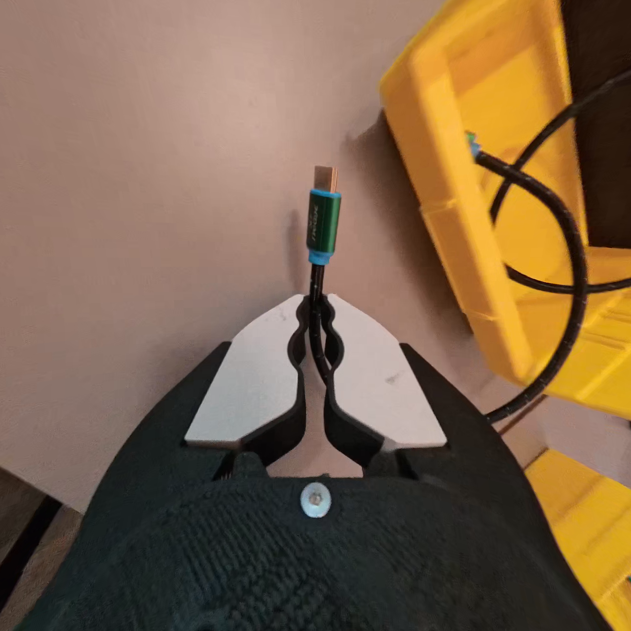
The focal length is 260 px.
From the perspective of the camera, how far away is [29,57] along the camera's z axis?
0.347ft

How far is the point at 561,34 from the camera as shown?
0.17 m

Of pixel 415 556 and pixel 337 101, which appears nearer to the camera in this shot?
pixel 415 556

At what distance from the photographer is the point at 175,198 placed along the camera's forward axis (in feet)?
0.44

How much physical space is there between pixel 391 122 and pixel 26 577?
5.095ft

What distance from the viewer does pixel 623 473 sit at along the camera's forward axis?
1.375 feet

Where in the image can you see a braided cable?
(315, 327)

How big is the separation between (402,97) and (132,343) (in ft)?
0.59

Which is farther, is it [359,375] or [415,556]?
[359,375]

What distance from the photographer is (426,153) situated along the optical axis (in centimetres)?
12.3

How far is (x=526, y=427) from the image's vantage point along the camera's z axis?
29.7 centimetres

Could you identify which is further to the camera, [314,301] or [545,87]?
[545,87]

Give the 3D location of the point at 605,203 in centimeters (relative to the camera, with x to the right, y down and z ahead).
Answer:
(22.4, -8.6, 20.5)

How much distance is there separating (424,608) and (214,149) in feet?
0.56

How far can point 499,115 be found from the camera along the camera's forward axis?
174 mm

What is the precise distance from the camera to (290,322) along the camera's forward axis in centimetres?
10.5

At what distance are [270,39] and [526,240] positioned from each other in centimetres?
22.0

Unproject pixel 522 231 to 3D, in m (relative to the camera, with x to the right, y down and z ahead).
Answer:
(0.162, -0.065, 0.207)
